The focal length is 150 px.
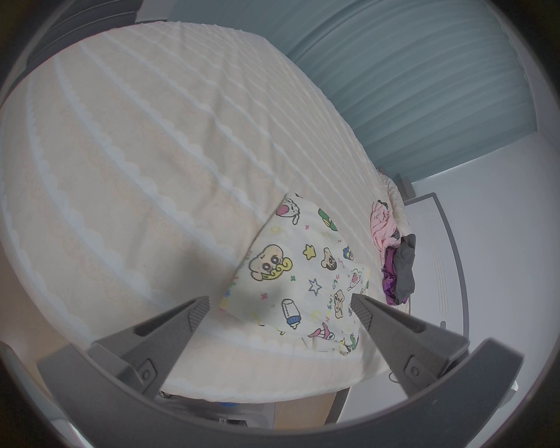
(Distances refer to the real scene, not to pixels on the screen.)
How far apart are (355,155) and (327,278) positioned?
2.482 ft

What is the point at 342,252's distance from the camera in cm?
27.8

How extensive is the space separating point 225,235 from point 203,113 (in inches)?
7.79

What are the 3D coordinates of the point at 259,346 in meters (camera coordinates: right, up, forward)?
(-0.024, -0.149, 0.153)

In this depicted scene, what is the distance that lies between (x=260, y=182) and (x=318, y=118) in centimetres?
51.0

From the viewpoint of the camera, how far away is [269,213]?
0.749ft

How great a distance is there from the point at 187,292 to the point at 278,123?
37.3 centimetres

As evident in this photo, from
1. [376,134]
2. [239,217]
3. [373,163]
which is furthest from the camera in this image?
[373,163]

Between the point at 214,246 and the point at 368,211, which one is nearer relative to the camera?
the point at 214,246

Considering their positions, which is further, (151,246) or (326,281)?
(326,281)

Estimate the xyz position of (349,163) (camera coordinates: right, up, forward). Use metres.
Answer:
(0.305, 0.265, 0.596)

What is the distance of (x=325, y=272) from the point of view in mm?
216

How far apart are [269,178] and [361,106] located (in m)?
1.394

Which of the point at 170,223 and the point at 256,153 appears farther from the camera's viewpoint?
the point at 256,153

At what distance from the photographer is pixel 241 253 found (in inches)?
7.07

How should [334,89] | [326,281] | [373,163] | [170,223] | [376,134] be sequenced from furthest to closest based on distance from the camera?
[373,163], [376,134], [334,89], [326,281], [170,223]

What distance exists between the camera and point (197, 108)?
18.5cm

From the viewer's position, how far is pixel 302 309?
0.171 m

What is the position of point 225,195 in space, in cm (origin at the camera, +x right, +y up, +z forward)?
(-6.9, 3.7, 18.8)

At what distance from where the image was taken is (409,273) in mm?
469

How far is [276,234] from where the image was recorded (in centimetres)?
18.6

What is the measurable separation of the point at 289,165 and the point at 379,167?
66.83 inches

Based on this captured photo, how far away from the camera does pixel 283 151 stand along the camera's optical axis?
29.6 centimetres
